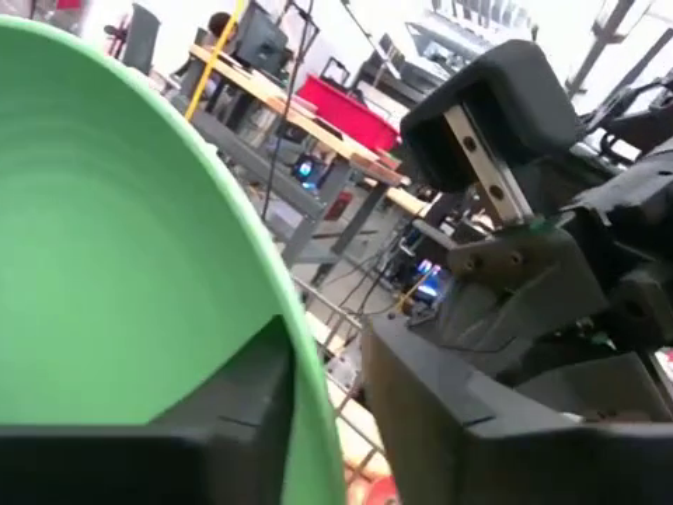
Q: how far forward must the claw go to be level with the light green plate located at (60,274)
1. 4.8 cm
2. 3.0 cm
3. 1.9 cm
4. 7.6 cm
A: 1
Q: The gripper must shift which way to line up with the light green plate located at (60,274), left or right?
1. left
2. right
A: 1
